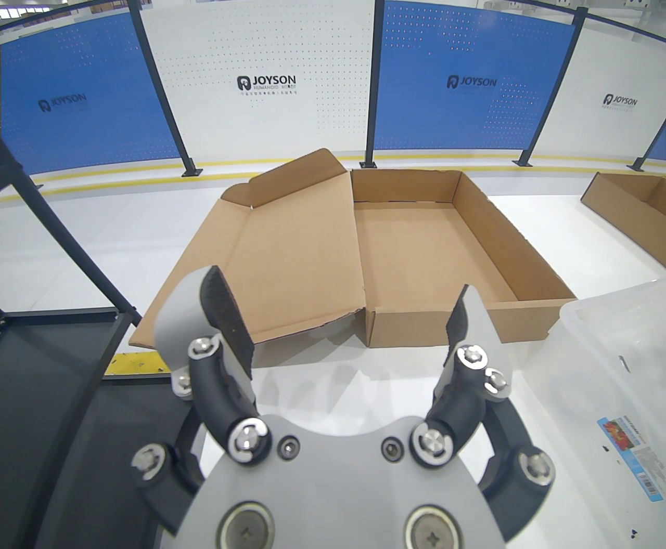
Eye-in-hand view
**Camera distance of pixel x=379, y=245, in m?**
0.399 m

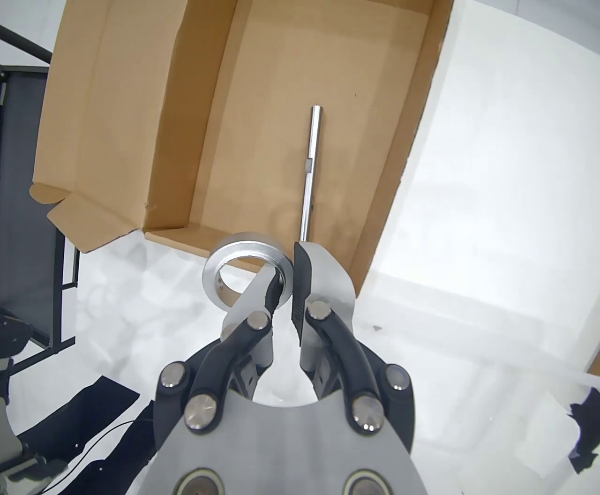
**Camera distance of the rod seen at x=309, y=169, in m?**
0.235 m

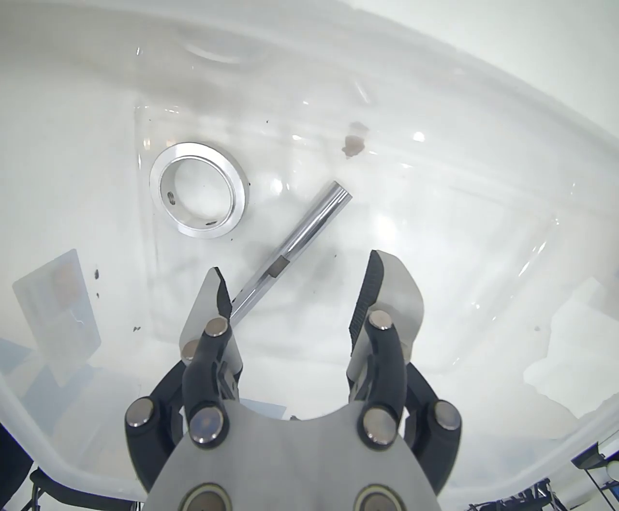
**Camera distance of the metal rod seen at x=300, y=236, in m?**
0.154 m

